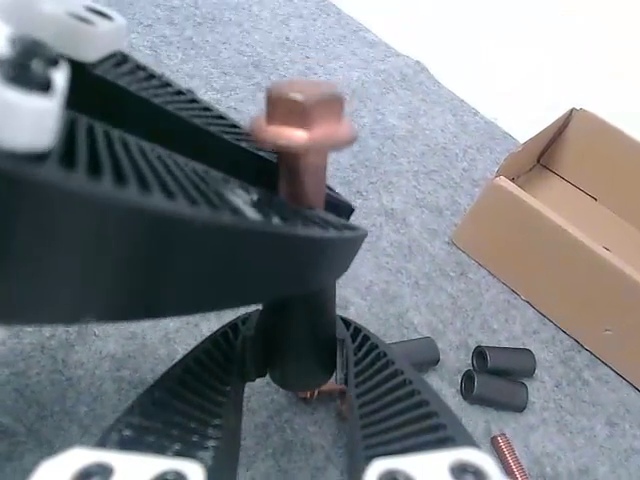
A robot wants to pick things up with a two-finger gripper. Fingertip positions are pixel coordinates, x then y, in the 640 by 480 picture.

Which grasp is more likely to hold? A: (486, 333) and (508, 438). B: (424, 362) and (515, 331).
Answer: A

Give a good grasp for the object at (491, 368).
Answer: [[459, 338], [535, 427]]

